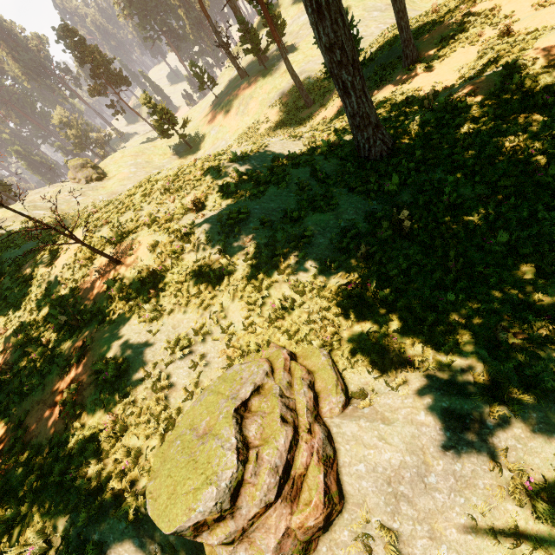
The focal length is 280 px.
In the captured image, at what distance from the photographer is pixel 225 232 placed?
937cm

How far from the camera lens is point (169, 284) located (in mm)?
8812

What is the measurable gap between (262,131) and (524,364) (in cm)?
3398

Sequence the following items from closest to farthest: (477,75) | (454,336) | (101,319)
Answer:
(454,336) < (101,319) < (477,75)

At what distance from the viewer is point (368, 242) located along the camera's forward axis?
8.30 metres

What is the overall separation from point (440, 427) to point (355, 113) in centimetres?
936

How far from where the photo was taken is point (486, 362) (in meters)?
5.25

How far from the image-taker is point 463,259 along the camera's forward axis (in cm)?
671

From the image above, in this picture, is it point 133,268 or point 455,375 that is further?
point 133,268

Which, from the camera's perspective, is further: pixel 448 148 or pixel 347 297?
pixel 448 148

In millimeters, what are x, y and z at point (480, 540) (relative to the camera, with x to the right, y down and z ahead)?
(3157, 4086, 4309)

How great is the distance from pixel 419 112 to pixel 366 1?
38.9 m

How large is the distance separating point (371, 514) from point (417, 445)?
4.27 feet

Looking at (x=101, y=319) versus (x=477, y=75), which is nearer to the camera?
(x=101, y=319)

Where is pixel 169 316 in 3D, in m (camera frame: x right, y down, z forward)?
(-3.20, 1.17, 8.22)

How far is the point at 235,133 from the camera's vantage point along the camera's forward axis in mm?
36562

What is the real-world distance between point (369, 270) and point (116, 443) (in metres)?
7.28

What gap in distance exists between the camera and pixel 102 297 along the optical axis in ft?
32.6

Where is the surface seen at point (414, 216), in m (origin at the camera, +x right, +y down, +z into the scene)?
(4.07, -1.81, 8.23)

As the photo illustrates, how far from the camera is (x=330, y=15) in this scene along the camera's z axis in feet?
24.3

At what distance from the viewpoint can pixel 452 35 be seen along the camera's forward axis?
1554cm

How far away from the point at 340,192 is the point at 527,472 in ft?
27.3

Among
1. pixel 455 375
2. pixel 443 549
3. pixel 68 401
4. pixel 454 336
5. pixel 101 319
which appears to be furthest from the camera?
pixel 101 319
